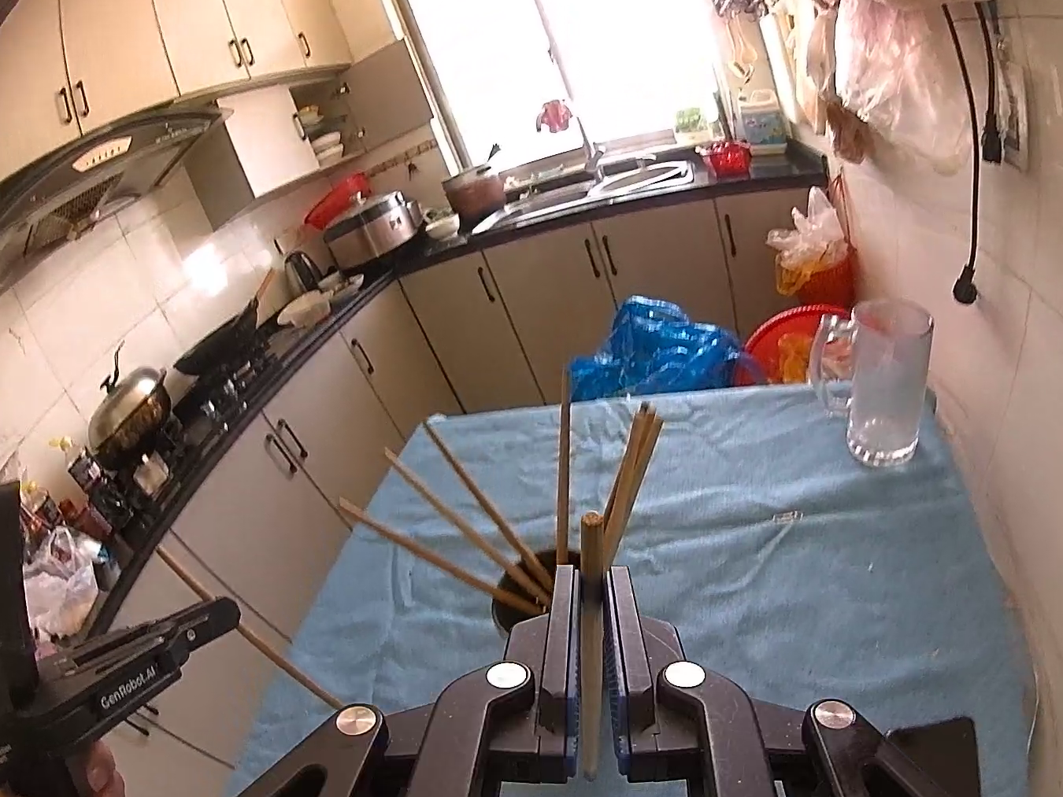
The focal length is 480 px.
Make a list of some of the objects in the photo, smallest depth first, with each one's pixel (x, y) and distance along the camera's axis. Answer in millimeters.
clear glass mug: [890, 339]; 340 mm
blue plastic bag: [652, 347]; 891 mm
white plastic bag: [817, 242]; 959 mm
black frying pan: [231, 341]; 1071 mm
stainless steel sink: [663, 175]; 1329 mm
silver rice cooker: [373, 227]; 1389 mm
stainless steel sink: [531, 207]; 1534 mm

